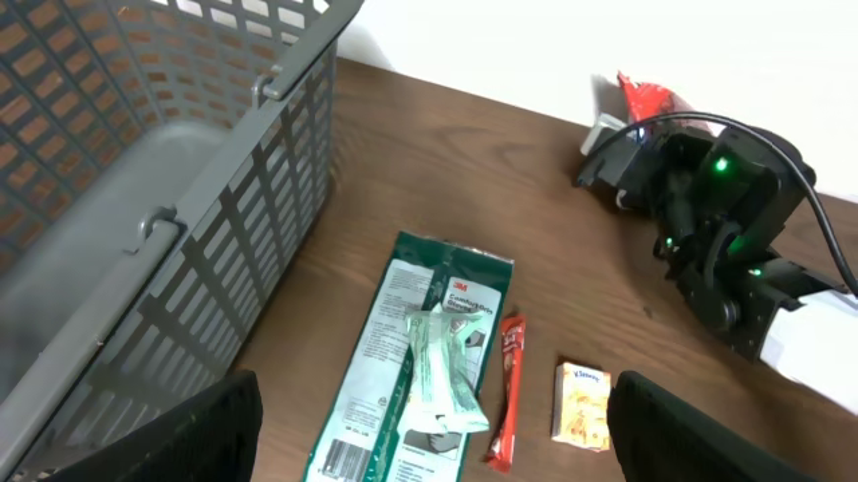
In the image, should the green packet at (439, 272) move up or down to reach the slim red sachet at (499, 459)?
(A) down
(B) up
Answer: (A) down
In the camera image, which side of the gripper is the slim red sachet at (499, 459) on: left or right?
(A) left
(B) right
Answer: (B) right
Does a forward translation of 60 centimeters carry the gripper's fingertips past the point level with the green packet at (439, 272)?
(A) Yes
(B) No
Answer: (A) Yes
